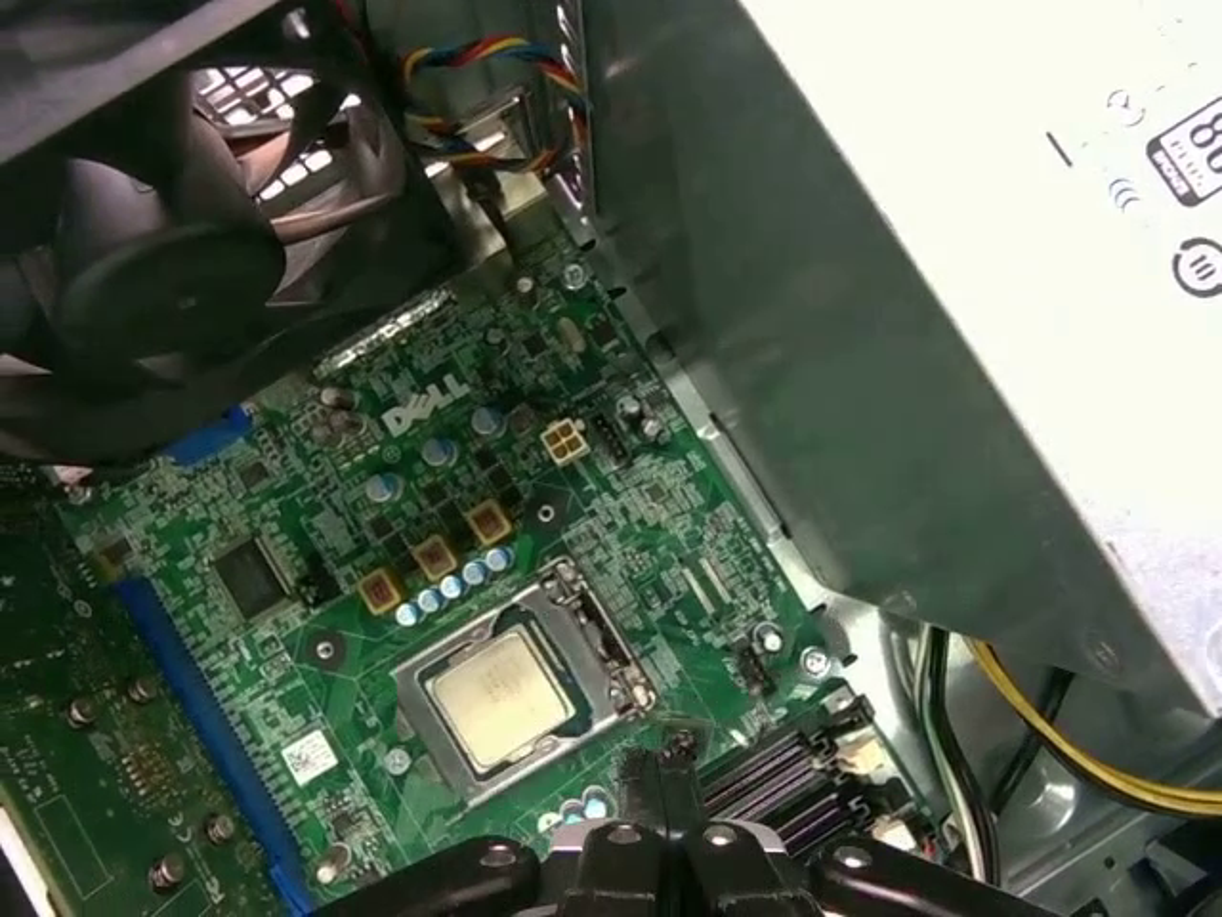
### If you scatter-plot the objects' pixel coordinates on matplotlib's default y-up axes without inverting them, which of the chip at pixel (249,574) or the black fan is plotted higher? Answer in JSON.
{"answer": "the chip"}

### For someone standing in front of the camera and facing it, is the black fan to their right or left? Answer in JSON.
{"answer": "right"}

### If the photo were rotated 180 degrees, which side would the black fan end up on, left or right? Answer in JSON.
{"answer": "right"}

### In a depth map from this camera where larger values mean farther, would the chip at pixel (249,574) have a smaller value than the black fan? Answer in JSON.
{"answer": "no"}

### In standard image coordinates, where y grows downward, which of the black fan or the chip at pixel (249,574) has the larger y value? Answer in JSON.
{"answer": "the chip"}

